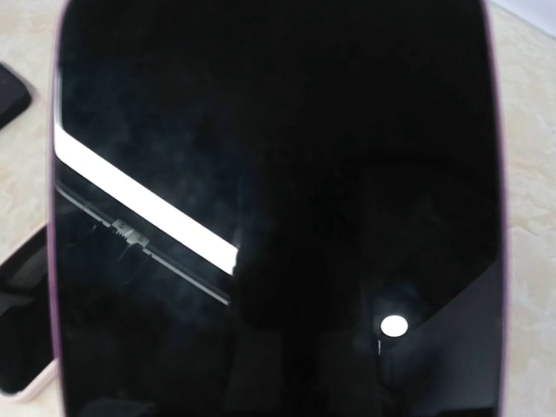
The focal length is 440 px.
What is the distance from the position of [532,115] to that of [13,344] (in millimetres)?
435

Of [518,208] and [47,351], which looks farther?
[518,208]

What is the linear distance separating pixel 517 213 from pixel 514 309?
0.253ft

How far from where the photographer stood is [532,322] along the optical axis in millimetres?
266

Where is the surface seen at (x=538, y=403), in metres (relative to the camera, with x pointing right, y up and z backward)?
(0.166, -0.122, -0.240)

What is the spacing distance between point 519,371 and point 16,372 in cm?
30.0

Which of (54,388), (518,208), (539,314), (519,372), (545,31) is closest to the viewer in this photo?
(54,388)

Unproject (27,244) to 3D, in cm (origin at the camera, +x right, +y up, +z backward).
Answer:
(-15.1, -2.2, -25.1)

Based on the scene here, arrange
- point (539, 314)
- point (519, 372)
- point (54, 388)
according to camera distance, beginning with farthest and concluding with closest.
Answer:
point (539, 314), point (519, 372), point (54, 388)

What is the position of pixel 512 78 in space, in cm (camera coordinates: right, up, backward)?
(22.6, 12.4, -38.2)

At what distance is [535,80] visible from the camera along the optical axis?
385 mm

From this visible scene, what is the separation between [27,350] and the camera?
223mm

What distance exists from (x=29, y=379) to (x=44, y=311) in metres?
0.040

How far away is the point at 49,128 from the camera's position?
0.996 feet

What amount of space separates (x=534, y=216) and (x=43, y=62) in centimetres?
41.3

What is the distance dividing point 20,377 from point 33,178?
13.5 cm

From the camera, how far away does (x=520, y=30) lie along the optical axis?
42.4cm

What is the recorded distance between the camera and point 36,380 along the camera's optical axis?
0.705 feet

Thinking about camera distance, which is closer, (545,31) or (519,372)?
(519,372)

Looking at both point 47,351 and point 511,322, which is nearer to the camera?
point 47,351

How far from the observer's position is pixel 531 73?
0.390 meters

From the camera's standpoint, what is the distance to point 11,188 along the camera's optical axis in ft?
0.910

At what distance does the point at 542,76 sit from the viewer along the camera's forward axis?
0.390 m
